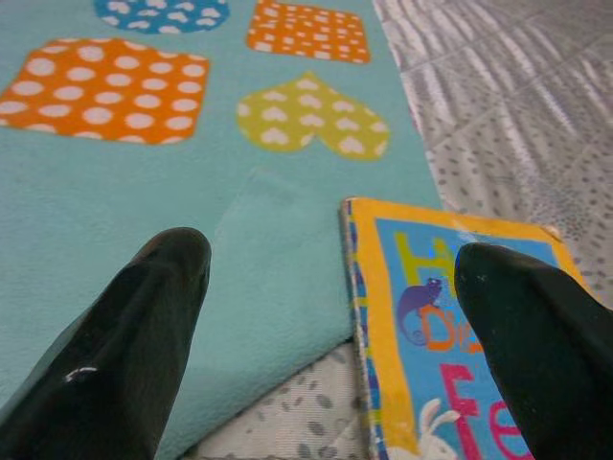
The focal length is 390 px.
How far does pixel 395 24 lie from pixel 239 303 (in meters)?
0.450

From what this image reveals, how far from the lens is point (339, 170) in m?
0.286

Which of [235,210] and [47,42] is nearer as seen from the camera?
[235,210]

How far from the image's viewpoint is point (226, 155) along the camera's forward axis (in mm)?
271

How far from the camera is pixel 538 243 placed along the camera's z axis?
10.64 inches

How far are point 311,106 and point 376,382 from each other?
9.34 inches

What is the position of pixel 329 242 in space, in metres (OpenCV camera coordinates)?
(0.011, 0.008, 0.231)

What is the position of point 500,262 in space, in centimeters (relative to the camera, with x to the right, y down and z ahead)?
(4.0, 0.7, 8.2)

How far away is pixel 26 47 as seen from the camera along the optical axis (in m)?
0.307

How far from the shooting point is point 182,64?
13.35 inches

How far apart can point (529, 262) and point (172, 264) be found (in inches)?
2.81

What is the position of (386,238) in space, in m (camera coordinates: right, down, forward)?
(0.046, 0.005, 0.239)

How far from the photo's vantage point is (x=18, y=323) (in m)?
0.169

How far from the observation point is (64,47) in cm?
31.9

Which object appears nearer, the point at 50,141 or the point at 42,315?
the point at 42,315

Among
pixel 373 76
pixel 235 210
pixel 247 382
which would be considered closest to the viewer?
pixel 247 382

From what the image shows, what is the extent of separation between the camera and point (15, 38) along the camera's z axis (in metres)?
0.311

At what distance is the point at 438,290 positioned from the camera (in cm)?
22.2

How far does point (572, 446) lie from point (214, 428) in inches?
5.31

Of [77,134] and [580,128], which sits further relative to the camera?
[580,128]

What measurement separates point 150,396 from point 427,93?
39.5cm

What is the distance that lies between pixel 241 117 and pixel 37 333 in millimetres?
202

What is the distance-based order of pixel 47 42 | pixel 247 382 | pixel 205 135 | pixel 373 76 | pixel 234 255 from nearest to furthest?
pixel 247 382 < pixel 234 255 < pixel 205 135 < pixel 47 42 < pixel 373 76
